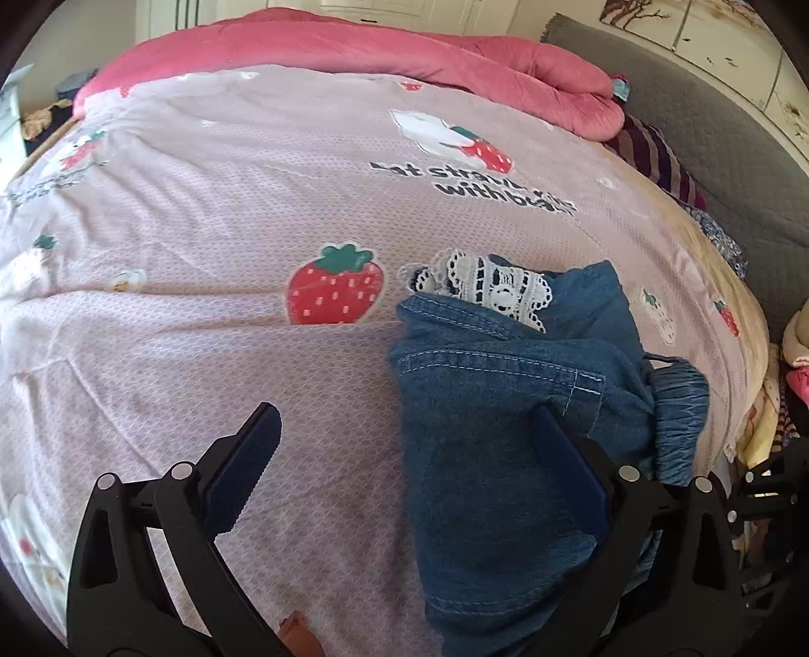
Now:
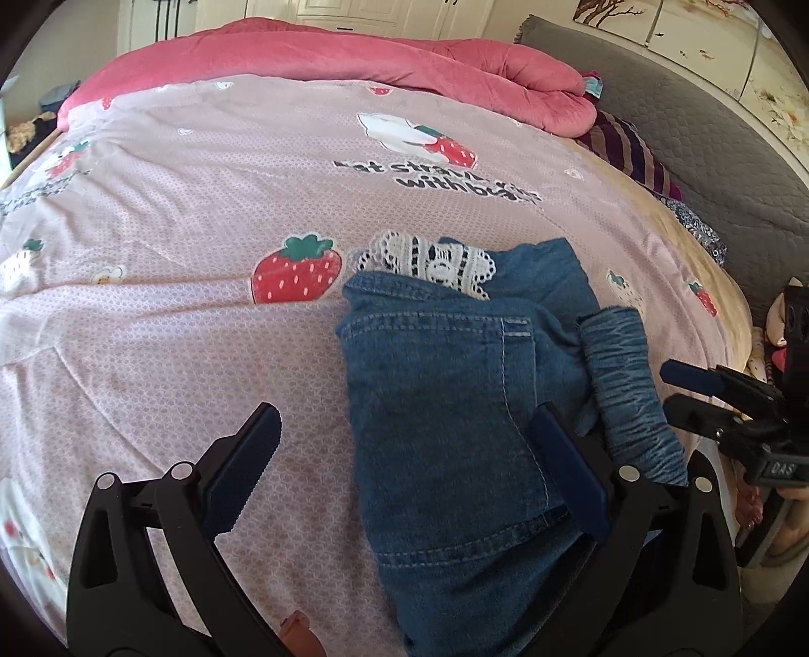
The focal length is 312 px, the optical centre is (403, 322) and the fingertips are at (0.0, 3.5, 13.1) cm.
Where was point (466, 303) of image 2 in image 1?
[542, 346]
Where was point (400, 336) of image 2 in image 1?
[465, 377]
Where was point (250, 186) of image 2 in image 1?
[280, 187]
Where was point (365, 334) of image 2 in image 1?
[426, 370]
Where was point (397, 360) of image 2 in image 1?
[460, 402]
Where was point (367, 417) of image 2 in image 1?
[426, 464]
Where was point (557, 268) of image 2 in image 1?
[603, 293]
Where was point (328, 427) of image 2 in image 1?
[374, 462]
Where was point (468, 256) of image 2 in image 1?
[528, 282]
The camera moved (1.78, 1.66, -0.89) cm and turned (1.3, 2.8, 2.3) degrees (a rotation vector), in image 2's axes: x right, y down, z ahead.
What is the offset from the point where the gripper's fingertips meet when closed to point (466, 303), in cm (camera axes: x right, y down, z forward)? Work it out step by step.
Same point in image 1: (542, 346)
Lens distortion: too large to triangulate
Depth ≈ 13.3 cm
Right of the camera = (x − centre x) × depth / focal length = (466 − 403) × 13.3 / 312 = 2.7 cm
Down from the camera = (y − centre y) × depth / focal length = (303 − 322) × 13.3 / 312 = -0.8 cm
Offset = (right, down, depth) − fingertips = (2.7, -0.8, 13.3) − (0.0, 3.5, 13.1) = (2.7, -4.3, 0.2) cm
Between the fingers? no
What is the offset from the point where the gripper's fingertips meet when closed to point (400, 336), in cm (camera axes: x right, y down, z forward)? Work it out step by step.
Same point in image 1: (465, 377)
Lens distortion: small
Without the rotation = (465, 377) rotated by (-1.3, -2.8, -2.3) degrees = (452, 382)
Shift in x = 452 − 400 = 52 px
Pixels from centre = 452 − 403 = 49 px
Depth = (focal length × move right − pixels from centre × move ahead) / shift = (312 × 1.78 − 49 × (-0.89)) / 52 = (555.36 − (-43.61)) / 52 = 598.97 / 52 = 11.5 cm
Right of the camera = (x − centre x) × depth / focal length = (400 − 403) × 11.5 / 312 = -0.1 cm
Down from the camera = (y − centre y) × depth / focal length = (336 − 322) × 11.5 / 312 = 0.5 cm
Offset = (right, down, depth) − fingertips = (-0.1, 0.5, 11.5) − (0.0, 3.5, 13.1) = (-0.1, -3.0, -1.6) cm
Between the fingers? no
